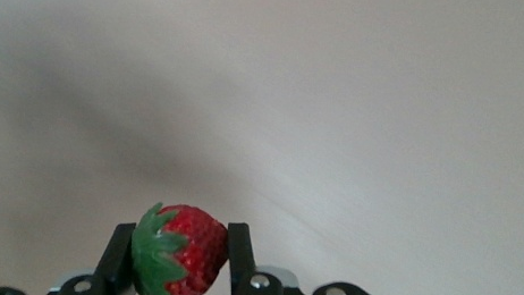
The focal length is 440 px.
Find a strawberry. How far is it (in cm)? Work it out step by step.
Pixel: (179, 242)
Opposite edges: (134, 232), (213, 279)
Span in the image = √((213 - 134)² + (279 - 232)²) = 92 px
Actual span ≈ 2.9 cm
Depth = focal length × actual span / span in the image = 440 × 2.9 / 92 = 13.9 cm
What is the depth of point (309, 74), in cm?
23.8
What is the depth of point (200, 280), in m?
0.14
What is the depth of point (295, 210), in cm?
23.2
